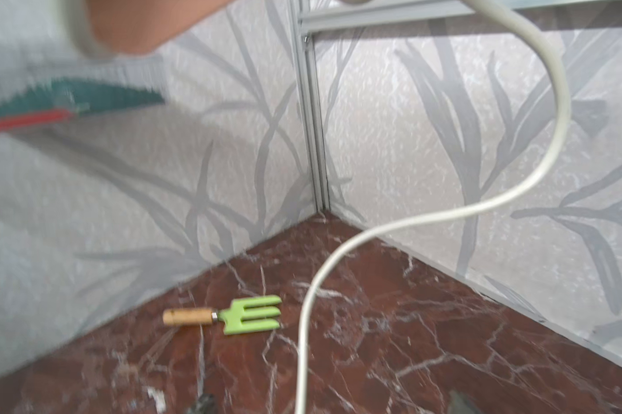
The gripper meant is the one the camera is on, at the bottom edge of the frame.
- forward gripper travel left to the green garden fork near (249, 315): 32.9 cm
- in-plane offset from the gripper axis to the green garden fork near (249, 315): 13.9 cm left; 24.9 cm down
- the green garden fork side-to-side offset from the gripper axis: 13.9 cm left
